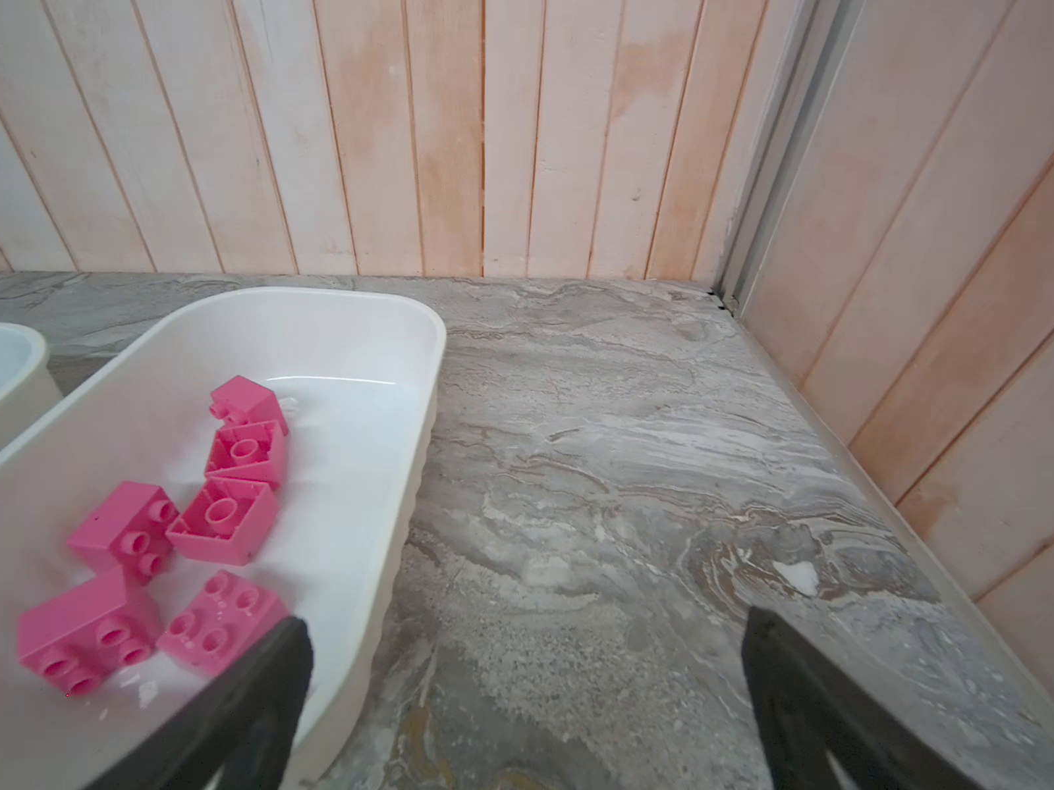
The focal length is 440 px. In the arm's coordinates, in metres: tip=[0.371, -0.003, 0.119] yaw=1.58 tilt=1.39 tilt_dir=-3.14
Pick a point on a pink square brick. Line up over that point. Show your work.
Pink square brick: at (237, 610)
Spot straight below the gripper: (506, 789)
Error right in the picture ≈ -0.108 m
Error up in the picture ≈ 0.046 m
Picture right, in the arm's axes = (cos(yaw), sin(yaw)) = (cos(1.58), sin(1.58)) = (-0.009, 1.000)
Picture up, in the arm's axes = (-sin(yaw), cos(yaw)) = (-1.000, -0.009)
Move = error right × picture right + error up × picture up = -0.108 × (-0.009, 1.000) + 0.046 × (-1.000, -0.009) = (-0.045, -0.108) m
Target = tip + move = (0.371, -0.003) + (-0.045, -0.108) = (0.326, -0.111) m
Length of the move = √((-0.045)² + (-0.108)²) = 0.117 m
Lined up before moving (within 0.02 m)? 0.117 ≥ 0.02, so no
